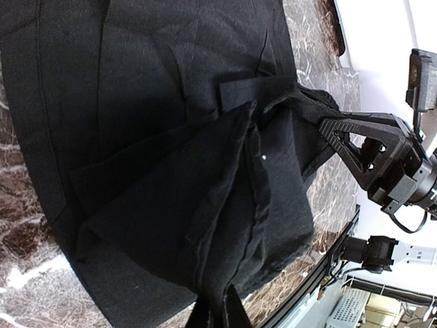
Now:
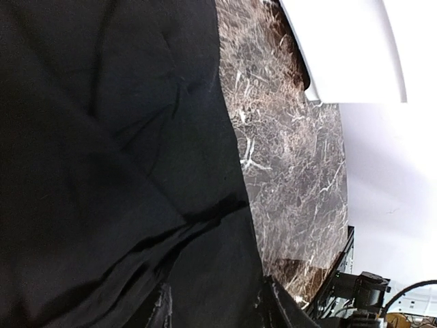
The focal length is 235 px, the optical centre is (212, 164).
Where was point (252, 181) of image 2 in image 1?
hidden
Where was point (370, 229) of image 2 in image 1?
[375, 209]
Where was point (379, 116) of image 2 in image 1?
[392, 102]
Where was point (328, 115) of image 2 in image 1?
[352, 88]
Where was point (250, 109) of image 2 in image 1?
[309, 43]
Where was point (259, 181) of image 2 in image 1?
hidden
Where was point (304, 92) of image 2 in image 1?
[339, 58]
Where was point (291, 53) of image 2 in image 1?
[332, 26]
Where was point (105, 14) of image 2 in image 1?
out of view
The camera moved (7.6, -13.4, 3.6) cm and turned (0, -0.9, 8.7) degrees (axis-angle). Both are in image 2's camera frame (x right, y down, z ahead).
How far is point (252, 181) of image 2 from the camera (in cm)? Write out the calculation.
Same point in image 1: hidden, so can't triangulate
Depth by eye ~ 25.4 cm
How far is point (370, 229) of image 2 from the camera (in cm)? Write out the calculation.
Same point in image 1: (375, 209)
Lens distortion: too large to triangulate
Depth by eye ~ 58.4 cm
